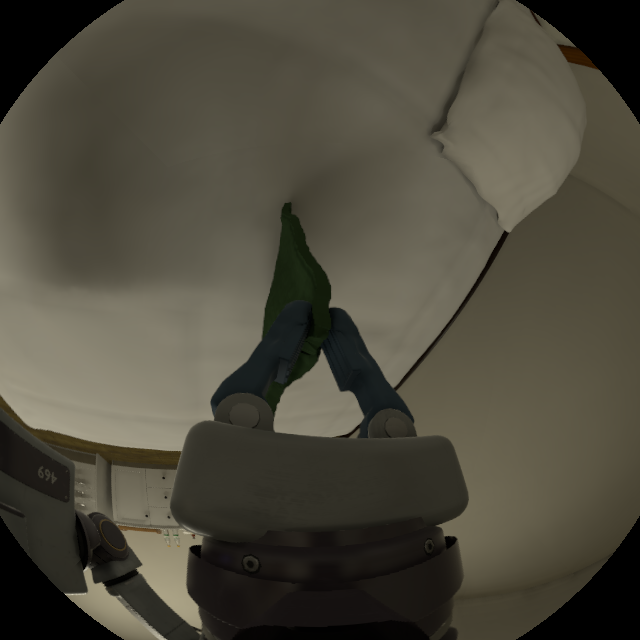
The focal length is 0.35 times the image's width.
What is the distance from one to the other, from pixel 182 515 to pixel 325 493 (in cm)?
2.8

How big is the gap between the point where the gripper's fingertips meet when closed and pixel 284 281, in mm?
85

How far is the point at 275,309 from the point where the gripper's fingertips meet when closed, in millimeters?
98

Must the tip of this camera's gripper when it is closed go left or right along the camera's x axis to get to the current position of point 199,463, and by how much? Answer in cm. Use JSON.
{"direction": "left", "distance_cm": 2.1}

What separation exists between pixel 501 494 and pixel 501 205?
1940mm

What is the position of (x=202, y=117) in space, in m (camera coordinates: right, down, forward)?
(-0.136, -0.234, 0.161)

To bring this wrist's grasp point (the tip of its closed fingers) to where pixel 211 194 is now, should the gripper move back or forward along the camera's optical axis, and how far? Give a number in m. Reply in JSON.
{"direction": "forward", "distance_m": 0.110}

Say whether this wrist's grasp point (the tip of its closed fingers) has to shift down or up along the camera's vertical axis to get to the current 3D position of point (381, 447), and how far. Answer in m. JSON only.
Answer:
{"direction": "down", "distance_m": 0.031}

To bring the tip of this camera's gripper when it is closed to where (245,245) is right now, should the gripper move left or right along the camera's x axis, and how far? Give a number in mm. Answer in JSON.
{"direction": "left", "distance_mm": 103}

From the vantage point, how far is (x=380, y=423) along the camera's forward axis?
0.069 metres

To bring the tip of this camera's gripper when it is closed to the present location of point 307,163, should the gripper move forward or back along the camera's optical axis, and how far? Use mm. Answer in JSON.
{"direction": "forward", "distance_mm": 124}

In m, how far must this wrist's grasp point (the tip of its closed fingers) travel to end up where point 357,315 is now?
0.366

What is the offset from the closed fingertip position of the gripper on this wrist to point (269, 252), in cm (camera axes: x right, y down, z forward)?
(-7.1, -9.8, 19.1)

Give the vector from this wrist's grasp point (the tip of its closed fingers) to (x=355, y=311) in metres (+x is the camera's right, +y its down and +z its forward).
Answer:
(0.077, -0.018, 0.344)

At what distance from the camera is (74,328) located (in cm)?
23.2

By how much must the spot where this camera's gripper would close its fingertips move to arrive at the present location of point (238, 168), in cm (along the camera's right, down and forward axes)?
(-9.9, -18.8, 10.2)

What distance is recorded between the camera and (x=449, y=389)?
158.2 cm

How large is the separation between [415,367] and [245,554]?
211.3 centimetres

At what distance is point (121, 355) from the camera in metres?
0.312

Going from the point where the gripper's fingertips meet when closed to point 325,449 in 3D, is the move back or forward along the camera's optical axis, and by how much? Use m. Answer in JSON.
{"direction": "back", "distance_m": 0.079}
